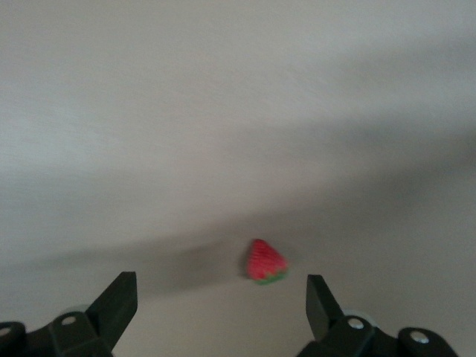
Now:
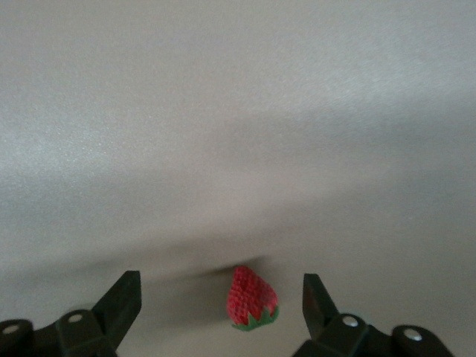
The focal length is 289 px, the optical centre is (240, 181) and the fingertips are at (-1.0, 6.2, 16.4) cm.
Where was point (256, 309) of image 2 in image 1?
[271, 269]
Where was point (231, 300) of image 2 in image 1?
[251, 262]
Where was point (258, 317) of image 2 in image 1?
[273, 275]
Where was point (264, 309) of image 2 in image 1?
[277, 269]
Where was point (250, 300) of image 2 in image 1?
[267, 262]
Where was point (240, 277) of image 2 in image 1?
[258, 246]
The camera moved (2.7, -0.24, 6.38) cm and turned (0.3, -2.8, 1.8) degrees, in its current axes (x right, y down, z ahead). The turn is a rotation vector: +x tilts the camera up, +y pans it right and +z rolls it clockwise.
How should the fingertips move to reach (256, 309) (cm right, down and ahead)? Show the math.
In image 1: (271, 269)
Lens distortion: small
With the camera's turn undone = (271, 269) rotated by (-0.3, 2.8, -1.8) degrees = (288, 270)
Parallax in y = 270 - 309 = -39 px
Pixels from centre = 270 - 181 = 89 px
Depth = (focal length * move down - pixels from centre * move ahead) / parallax = (289 * (-0.24) - 89 * 6.38) / (-39) = (-69.36 - 567.82) / (-39) = -637.18 / (-39) = 16.3 cm
Right of the camera = (x - centre x) * depth / focal length = (256 - 240) * 16.3 / 289 = 0.9 cm
Down from the camera = (y - centre y) * depth / focal length = (309 - 181) * 16.3 / 289 = 7.2 cm
From the fingertips = (right, down, depth) - fingertips = (0.9, 7.2, 16.3) - (-1.0, 6.2, 16.4) = (1.9, 1.0, -0.1) cm
If I closed now, would that point be between the fingertips? maybe
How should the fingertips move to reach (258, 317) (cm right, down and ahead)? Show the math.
In image 1: (273, 275)
Lens distortion: small
With the camera's turn undone = (273, 275) rotated by (-0.3, 2.8, -1.8) degrees = (290, 276)
Parallax in y = 276 - 317 = -41 px
Pixels from centre = 276 - 181 = 95 px
Depth = (focal length * move down - pixels from centre * move ahead) / parallax = (289 * (-0.24) - 95 * 6.38) / (-41) = (-69.36 - 606.1) / (-41) = -675.46 / (-41) = 16.5 cm
Right of the camera = (x - centre x) * depth / focal length = (258 - 240) * 16.5 / 289 = 1.0 cm
Down from the camera = (y - centre y) * depth / focal length = (317 - 181) * 16.5 / 289 = 7.8 cm
From the fingertips = (right, down, depth) - fingertips = (1.0, 7.8, 16.5) - (-1.0, 6.2, 16.4) = (2.0, 1.6, 0.1) cm
If I closed now, would that point be between the fingertips? maybe
